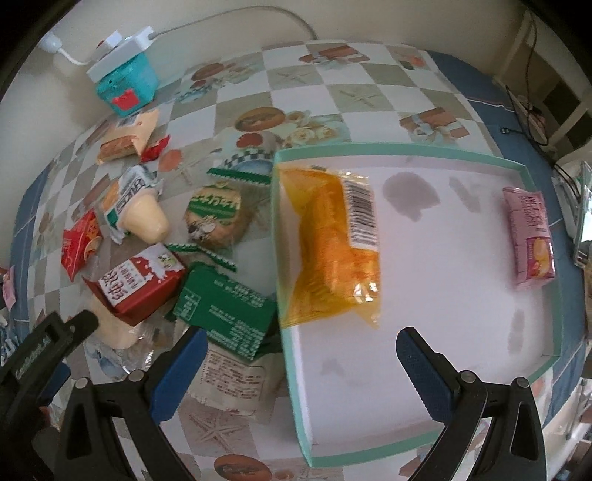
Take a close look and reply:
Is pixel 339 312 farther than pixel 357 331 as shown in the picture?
No

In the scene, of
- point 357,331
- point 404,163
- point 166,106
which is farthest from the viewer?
point 166,106

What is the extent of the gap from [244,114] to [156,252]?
169mm

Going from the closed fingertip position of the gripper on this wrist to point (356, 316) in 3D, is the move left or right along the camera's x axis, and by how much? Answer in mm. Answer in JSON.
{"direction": "right", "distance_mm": 39}

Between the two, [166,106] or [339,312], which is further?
[166,106]

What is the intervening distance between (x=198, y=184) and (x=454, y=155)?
24.1 centimetres

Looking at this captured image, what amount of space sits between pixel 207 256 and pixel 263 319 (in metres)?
0.07

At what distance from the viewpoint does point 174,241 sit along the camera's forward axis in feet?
0.57

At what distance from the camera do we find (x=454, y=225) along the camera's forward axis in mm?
167

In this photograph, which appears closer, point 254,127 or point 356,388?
point 356,388

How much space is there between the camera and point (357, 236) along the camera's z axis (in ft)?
0.41

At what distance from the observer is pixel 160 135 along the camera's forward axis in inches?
8.15

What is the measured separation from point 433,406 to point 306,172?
5.65 inches

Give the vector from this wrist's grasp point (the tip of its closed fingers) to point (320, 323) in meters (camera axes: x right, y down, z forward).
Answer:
(0.013, 0.008, 0.026)

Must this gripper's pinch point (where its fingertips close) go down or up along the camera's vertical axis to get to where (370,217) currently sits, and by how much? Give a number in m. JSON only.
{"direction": "up", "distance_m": 0.063}

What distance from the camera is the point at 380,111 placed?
0.650ft

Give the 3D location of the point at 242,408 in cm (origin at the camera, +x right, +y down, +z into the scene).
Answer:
(-4.2, 10.8, 13.7)

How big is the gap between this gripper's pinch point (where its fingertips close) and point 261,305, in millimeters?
28

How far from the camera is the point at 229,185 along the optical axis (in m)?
0.16

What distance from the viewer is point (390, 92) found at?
20.6cm

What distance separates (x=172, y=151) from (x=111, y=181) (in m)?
0.10

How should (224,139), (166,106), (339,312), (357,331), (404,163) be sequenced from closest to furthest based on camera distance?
(339,312) → (357,331) → (404,163) → (224,139) → (166,106)

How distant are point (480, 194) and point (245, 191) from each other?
8.96 inches

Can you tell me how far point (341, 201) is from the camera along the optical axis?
0.13 m

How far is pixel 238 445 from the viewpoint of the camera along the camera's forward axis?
13.7 centimetres

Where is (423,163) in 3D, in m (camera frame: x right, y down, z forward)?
(0.113, -0.089, 0.173)

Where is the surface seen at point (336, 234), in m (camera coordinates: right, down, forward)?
(0.020, -0.015, 0.125)
